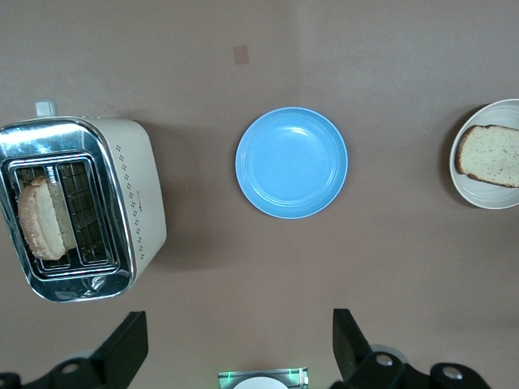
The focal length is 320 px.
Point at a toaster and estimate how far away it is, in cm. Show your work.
Pixel: (100, 160)
Edges: (67, 116), (98, 299)
Apparent span = sqrt((98 - 67)^2 + (299 - 116)^2) = 186 px
Physical span: about 24.6 cm
Depth = focal length * physical span / apparent span = 320 * 24.6 / 186 = 42.3 cm
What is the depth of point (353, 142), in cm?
57.1
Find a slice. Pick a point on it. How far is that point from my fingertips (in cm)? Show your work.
Where the fingertips would meet: at (242, 316), depth: about 16.4 cm
Slice: at (487, 153), depth: about 56.4 cm
Ahead = object depth - fingertip depth = 56.4 - 16.4 = 40.0 cm
Right of the fingertips: about 41.9 cm
Down from the fingertips: about -14.3 cm
Straight-line distance = sqrt(ahead^2 + right^2 + down^2) = sqrt(40.0^2 + 41.9^2 + (-14.3)^2) = 59.7 cm
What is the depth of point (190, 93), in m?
0.545
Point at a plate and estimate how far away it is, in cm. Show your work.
Pixel: (290, 154)
Edges: (235, 162), (347, 162)
Apparent span = 347 - 235 = 112 px
Physical span: about 20.0 cm
Depth = focal length * physical span / apparent span = 320 * 20.0 / 112 = 57.1 cm
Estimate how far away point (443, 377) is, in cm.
9.4
